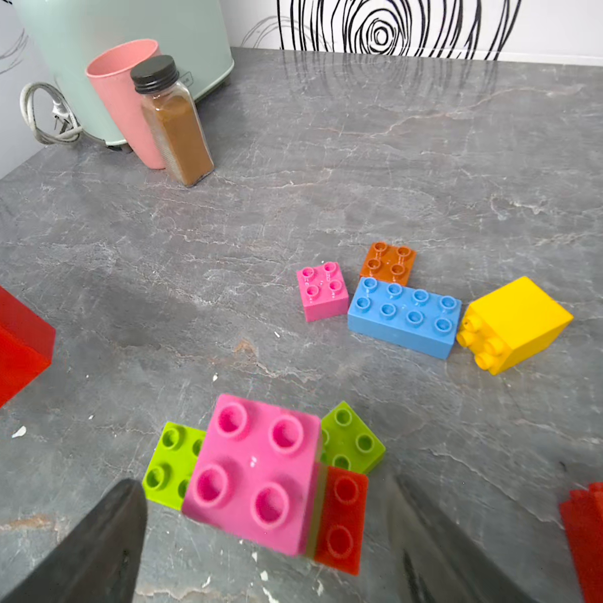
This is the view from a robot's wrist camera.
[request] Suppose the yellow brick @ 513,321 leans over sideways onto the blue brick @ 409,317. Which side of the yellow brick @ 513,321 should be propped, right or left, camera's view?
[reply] Left
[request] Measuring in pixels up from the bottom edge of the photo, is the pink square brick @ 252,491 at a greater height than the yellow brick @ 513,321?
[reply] No
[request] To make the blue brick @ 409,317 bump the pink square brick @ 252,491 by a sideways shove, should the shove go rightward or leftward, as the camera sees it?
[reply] Leftward
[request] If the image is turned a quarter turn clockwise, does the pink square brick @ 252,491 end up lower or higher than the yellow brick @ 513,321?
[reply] Higher
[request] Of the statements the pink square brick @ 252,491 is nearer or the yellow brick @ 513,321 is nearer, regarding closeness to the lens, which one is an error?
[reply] The yellow brick is nearer
